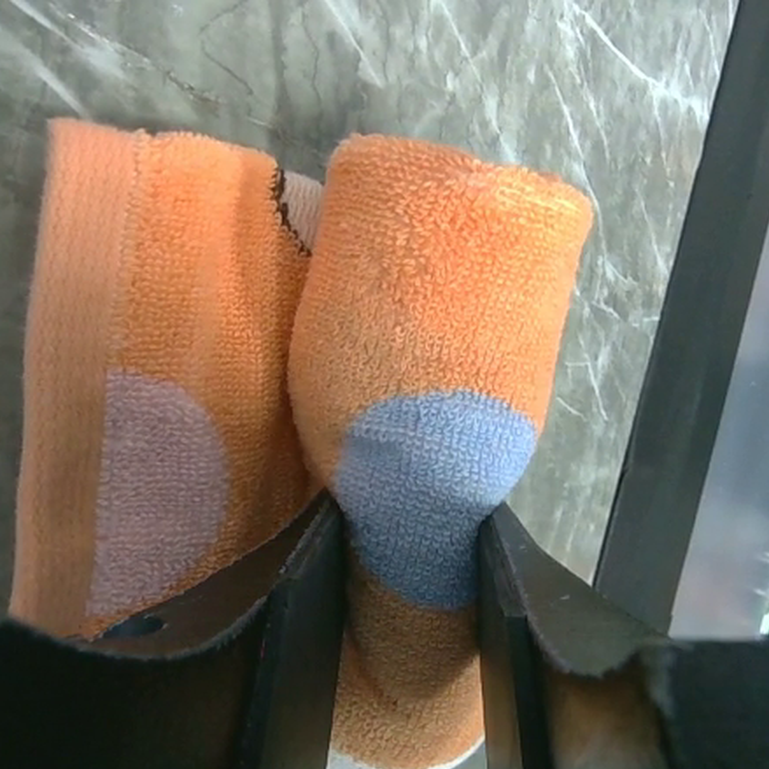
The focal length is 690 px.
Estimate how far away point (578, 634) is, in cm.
7.5
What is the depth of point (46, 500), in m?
0.103
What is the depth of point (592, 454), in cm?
28.4
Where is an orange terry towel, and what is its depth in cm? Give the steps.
Location: (165, 468)
Edge pixels: (25, 375), (284, 389)
Size in pixels = √((284 - 25)² + (389 - 375)²) = 259 px
Real size ≈ 4.1 cm
Distance = focal length × real size / size in pixels = 690 × 4.1 / 259 = 10.9 cm
